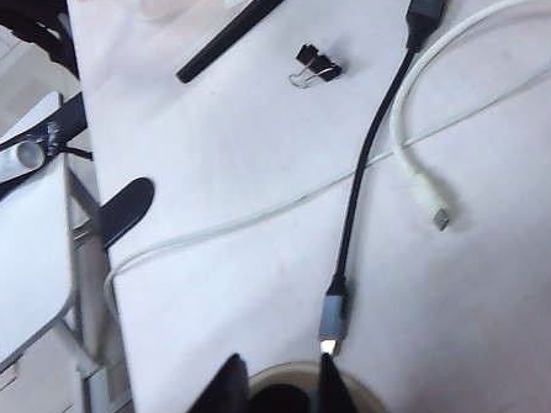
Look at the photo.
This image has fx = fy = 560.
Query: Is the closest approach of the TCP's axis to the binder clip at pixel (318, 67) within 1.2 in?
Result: No.
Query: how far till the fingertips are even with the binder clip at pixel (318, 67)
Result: 10.1 in.
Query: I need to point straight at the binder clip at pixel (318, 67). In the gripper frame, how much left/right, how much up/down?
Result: Left 0.3 in, down 2.4 in.
